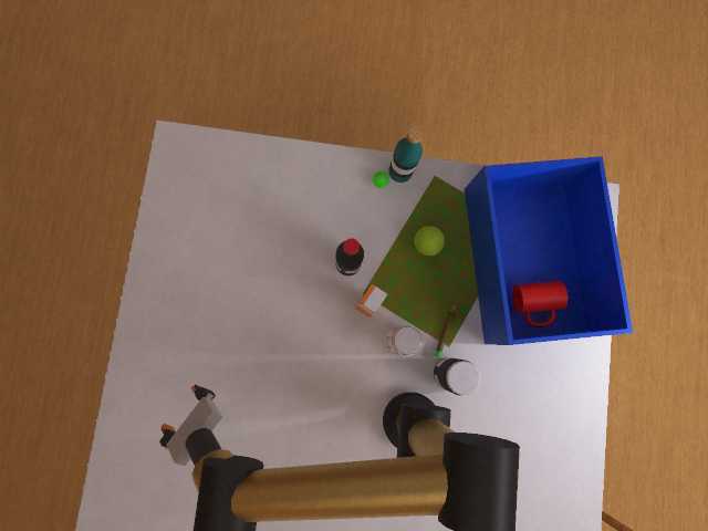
Operator: What's the range from the camera to the marker near (445, 332)?
Robot: About 1176 millimetres.
Operator: How far does the camera sit from the jar near (457, 376)?
Robot: About 1041 millimetres.
Operator: Based on this photo, what's the distance between the marker near (445, 332) and the bottle near (349, 257)?
Robot: About 322 millimetres.
Operator: Looking at this photo, what's the depth of the bottle near (349, 257)?
Robot: About 1020 millimetres.
Operator: Point (562, 211) or point (439, 459), which one's closer?
Robot: Point (439, 459).
Operator: Which is farther from the spot the photo was taken from, point (670, 324) or point (164, 355)?
Robot: Point (670, 324).
Operator: What's the depth of point (553, 322) in this frame?
Robot: About 1203 millimetres.
